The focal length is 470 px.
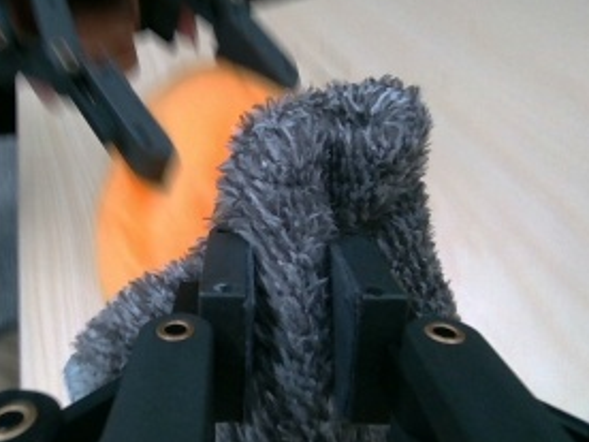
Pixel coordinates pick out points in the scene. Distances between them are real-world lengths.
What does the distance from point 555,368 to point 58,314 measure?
0.846 feet

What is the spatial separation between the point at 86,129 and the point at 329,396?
363 millimetres

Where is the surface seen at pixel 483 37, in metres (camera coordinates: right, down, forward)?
(0.167, -0.164, 0.437)

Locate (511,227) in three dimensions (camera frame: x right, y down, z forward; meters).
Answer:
(0.124, 0.004, 0.286)

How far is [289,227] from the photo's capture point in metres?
0.083

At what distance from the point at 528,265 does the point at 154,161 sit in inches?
8.81

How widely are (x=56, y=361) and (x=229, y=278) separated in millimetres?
211

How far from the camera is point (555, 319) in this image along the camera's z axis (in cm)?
24.6

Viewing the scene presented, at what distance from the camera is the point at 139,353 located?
0.191ft

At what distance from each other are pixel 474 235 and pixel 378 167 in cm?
21.9

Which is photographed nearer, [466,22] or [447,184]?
[447,184]

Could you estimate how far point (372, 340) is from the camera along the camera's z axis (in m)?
0.073

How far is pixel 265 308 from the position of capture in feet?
0.268

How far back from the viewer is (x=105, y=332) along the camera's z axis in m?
0.084

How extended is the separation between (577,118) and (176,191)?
0.328 m

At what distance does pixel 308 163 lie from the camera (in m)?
0.081

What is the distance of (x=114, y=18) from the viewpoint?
0.594ft

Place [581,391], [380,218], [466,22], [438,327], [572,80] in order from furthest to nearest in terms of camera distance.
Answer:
[466,22] → [572,80] → [581,391] → [380,218] → [438,327]

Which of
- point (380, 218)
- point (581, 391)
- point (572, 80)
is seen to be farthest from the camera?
point (572, 80)

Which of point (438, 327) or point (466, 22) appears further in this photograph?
point (466, 22)

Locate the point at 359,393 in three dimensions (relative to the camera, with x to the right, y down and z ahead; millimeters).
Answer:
(10, 28, 76)

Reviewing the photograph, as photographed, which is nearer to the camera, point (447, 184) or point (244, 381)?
point (244, 381)

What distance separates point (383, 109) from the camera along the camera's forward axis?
79mm
